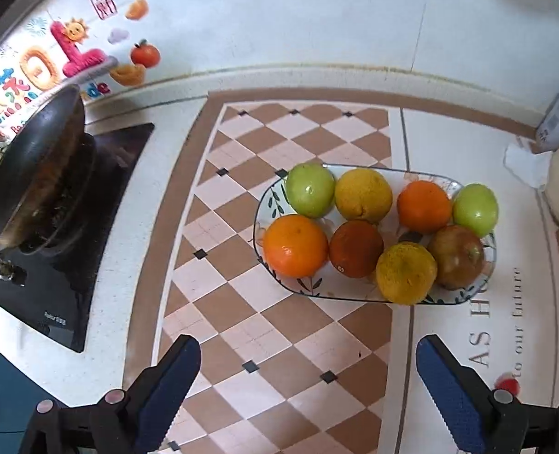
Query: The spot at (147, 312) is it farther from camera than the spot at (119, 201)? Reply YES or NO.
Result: NO.
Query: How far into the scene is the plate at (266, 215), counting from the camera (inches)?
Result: 12.5 in.
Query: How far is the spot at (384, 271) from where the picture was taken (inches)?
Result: 9.1 in.
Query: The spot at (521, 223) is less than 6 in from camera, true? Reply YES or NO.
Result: NO.
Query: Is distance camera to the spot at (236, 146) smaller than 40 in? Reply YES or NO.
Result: YES.
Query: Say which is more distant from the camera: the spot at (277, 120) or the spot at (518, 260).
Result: The spot at (277, 120).
